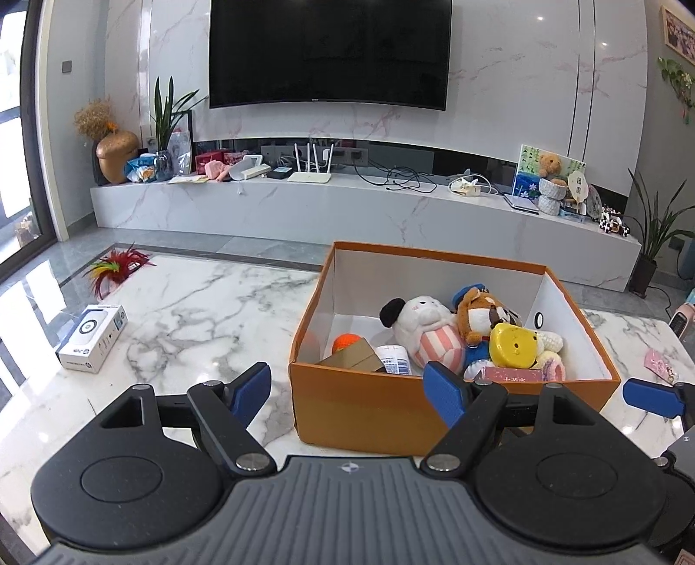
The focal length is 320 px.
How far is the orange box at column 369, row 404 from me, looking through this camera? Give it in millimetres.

Roughly 239 mm

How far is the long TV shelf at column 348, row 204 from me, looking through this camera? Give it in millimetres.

Roughly 1435 mm

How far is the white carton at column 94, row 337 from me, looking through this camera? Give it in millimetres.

Roughly 339 mm

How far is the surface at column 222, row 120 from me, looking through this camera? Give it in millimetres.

Roughly 1542 mm

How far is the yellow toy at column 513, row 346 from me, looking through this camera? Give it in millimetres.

Roughly 287 mm

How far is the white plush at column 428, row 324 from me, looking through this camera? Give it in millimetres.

Roughly 351 mm

